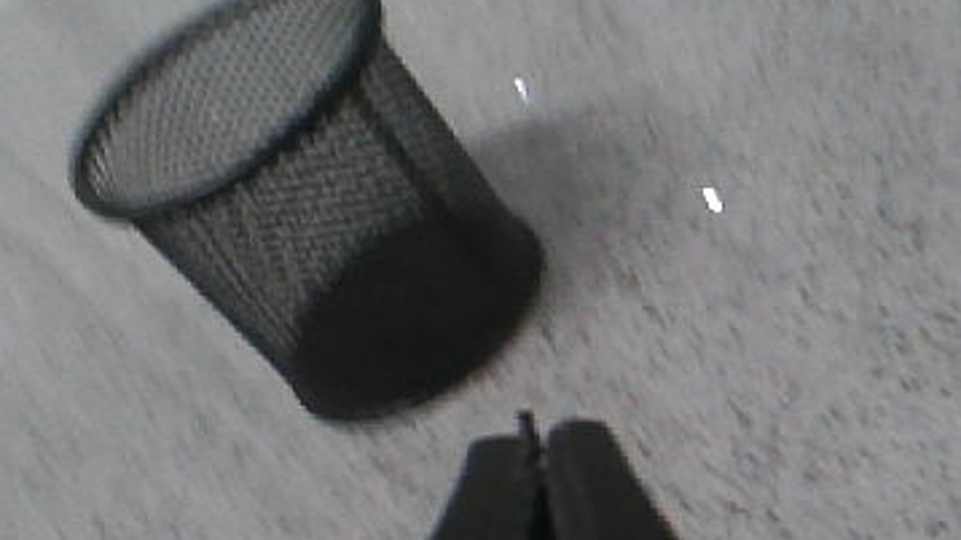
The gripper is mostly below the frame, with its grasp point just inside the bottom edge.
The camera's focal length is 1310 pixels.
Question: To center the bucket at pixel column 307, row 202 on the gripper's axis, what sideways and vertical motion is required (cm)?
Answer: left by 5.4 cm / down by 4.5 cm

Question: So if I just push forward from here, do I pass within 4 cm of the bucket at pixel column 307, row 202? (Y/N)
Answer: N

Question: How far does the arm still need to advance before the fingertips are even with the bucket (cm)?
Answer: 18.9 cm

